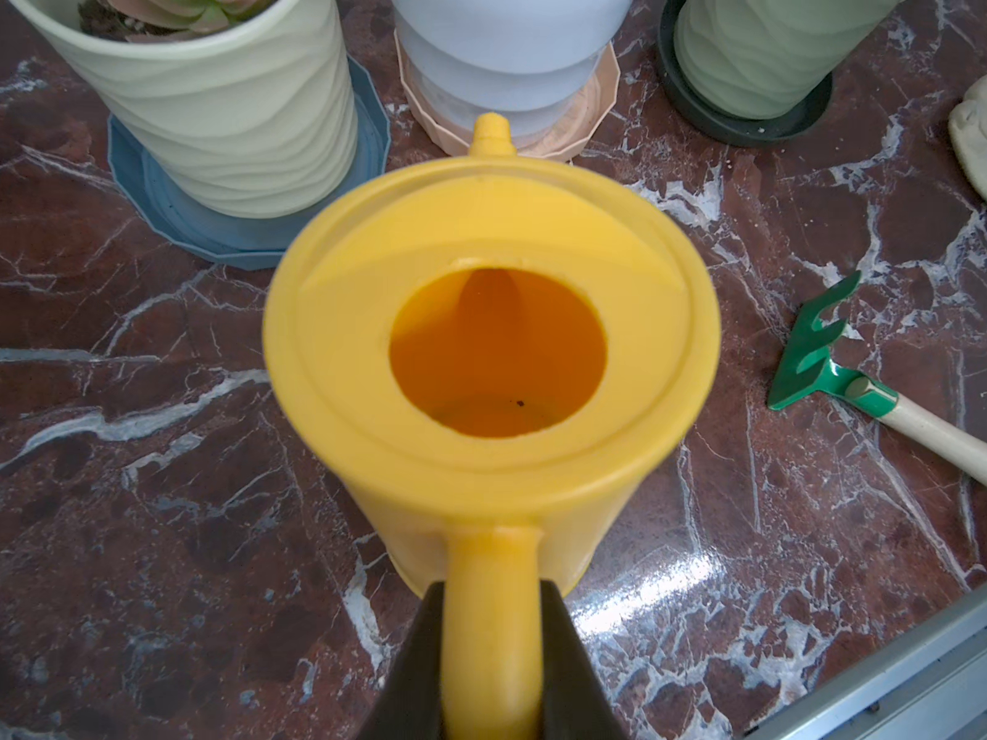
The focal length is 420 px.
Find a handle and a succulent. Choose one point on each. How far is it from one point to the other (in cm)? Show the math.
Handle: at (491, 643), depth ≈ 6.0 cm
Succulent: at (199, 24), depth ≈ 15.2 cm
Difference across the image ≈ 18.8 cm
Depth difference = 15.2 − 6.0 = 9.2 cm
Straight-line distance = √(difference across the image² + depth difference²) = √(18.8² + 9.2²) = 20.9 cm
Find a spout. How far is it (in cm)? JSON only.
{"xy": [491, 129], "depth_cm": 10.8}
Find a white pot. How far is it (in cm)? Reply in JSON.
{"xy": [236, 103], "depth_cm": 15.2}
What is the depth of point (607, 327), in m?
0.08
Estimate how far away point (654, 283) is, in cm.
8.5
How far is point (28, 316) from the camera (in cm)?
19.9
